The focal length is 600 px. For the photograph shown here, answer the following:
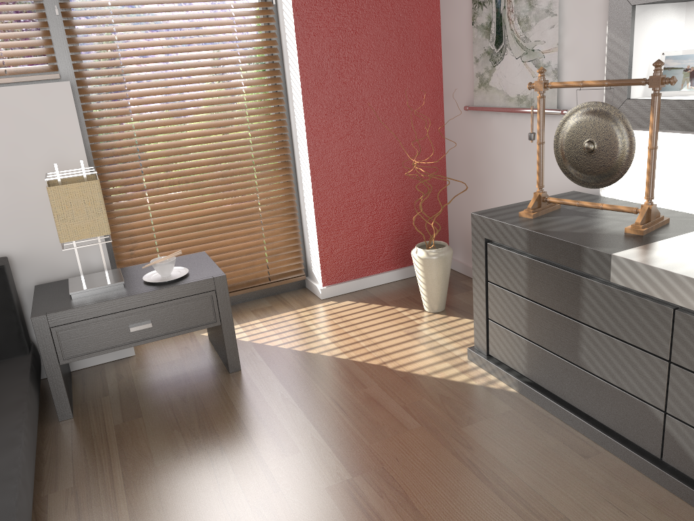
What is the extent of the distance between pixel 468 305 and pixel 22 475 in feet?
6.54

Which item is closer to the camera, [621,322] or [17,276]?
[621,322]

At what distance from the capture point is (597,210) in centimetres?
210

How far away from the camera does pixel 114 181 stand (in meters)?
2.80

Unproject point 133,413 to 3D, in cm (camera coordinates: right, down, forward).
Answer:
(-80, 57, 225)

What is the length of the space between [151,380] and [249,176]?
3.69 ft

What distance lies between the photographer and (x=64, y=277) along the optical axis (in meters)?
2.54

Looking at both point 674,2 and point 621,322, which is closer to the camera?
point 621,322

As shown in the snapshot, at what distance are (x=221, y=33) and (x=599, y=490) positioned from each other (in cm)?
242

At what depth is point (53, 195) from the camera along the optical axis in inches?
85.6

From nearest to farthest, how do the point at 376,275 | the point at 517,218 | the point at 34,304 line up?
the point at 517,218, the point at 34,304, the point at 376,275

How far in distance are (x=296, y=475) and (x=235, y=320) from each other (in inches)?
51.3

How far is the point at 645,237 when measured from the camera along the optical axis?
5.80 feet

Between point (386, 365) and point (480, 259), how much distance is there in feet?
1.90

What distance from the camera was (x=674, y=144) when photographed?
204cm

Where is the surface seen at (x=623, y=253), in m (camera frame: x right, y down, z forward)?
(0.76, -0.02, 1.65)

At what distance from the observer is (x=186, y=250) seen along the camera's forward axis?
3.01 metres

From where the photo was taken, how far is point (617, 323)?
1.69 m

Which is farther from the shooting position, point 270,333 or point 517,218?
point 270,333

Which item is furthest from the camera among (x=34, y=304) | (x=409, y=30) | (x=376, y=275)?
(x=376, y=275)

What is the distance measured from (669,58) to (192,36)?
2.02 metres

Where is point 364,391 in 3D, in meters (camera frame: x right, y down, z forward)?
(0.07, 0.49, 2.26)

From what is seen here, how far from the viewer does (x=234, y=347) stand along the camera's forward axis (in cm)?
246
